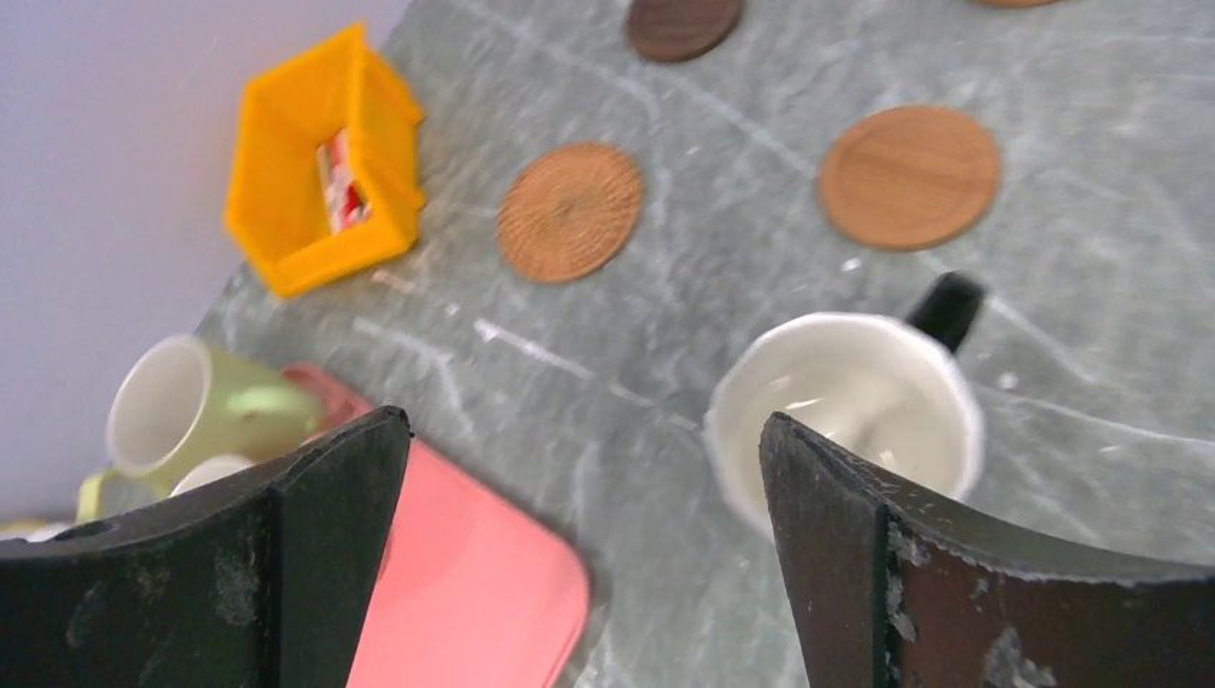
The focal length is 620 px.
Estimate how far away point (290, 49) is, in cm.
52.4
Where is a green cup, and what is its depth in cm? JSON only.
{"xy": [208, 404], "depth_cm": 34.0}
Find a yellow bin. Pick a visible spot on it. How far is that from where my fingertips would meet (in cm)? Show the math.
Where the fingertips would meet: pixel (580, 420), depth ≈ 14.9 cm
Yellow bin: pixel (280, 139), depth ≈ 50.1 cm
Forward = object depth − fingertip depth = 50.1 − 14.9 = 35.2 cm
Right of the fingertips ≈ -26.0 cm
Down from the fingertips ≈ -18.8 cm
Straight-line distance = √(forward² + right² + down²) = √(35.2² + (-26.0)² + (-18.8)²) = 47.6 cm
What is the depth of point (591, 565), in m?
0.332
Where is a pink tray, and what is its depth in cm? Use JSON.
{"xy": [479, 608], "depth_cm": 34.5}
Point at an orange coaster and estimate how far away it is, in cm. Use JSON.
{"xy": [909, 179], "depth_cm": 33.3}
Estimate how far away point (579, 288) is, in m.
0.397
